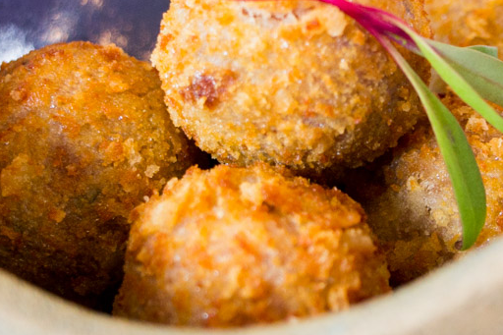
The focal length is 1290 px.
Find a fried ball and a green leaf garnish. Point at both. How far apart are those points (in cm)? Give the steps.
Fried ball: pixel (289, 51), depth ≈ 15.9 cm
Green leaf garnish: pixel (452, 154), depth ≈ 15.6 cm
Difference across the image ≈ 2.3 cm
Depth difference = 15.9 - 15.6 = 0.3 cm
Distance = sqrt(difference across the image^2 + depth difference^2) = sqrt(2.3^2 + 0.3^2) = 2.3 cm
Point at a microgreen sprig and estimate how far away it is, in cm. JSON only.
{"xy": [391, 33], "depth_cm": 16.2}
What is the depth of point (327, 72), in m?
0.16
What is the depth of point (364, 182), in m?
0.18
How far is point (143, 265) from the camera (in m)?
0.15
